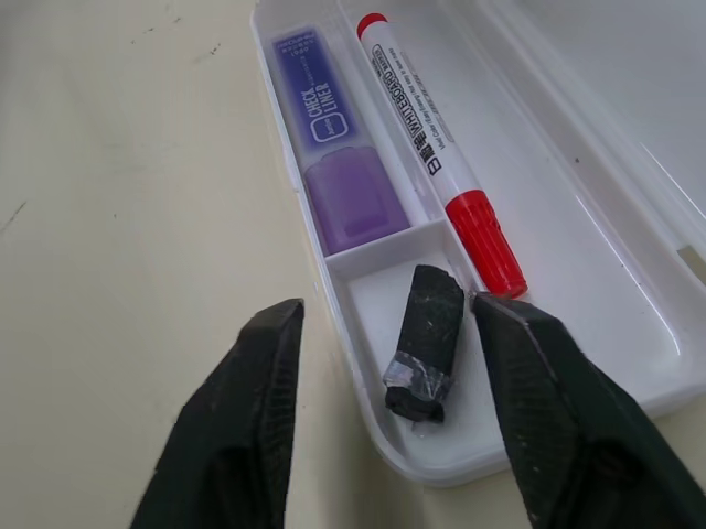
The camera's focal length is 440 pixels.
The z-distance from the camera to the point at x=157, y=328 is 141 millimetres.
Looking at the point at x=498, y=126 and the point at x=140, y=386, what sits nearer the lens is the point at x=140, y=386.
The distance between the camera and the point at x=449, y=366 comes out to 107 millimetres.
